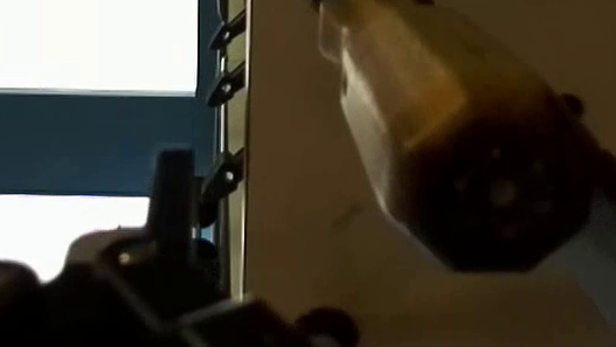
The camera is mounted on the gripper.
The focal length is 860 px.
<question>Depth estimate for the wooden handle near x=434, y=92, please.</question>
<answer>13.8 cm.</answer>
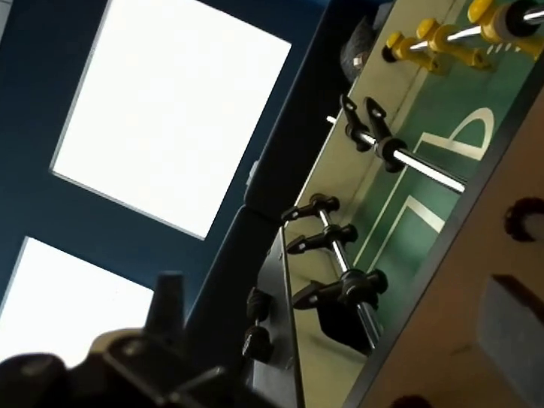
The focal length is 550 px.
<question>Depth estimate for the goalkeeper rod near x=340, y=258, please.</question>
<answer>72.9 cm.</answer>
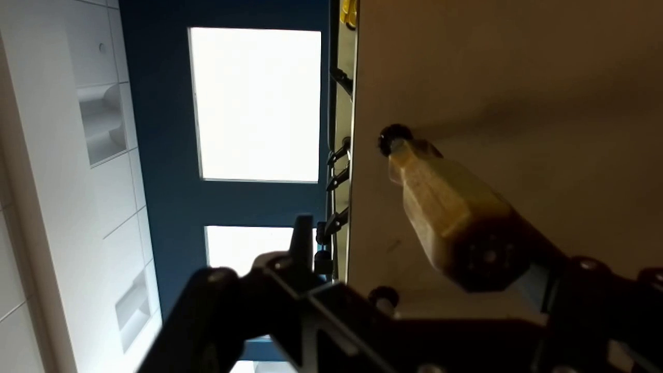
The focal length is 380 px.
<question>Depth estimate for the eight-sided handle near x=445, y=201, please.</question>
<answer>13.4 cm.</answer>
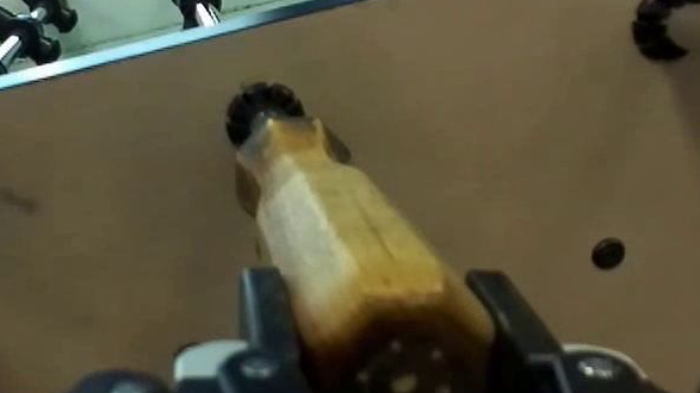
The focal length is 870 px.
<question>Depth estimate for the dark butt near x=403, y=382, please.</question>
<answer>13.5 cm.</answer>
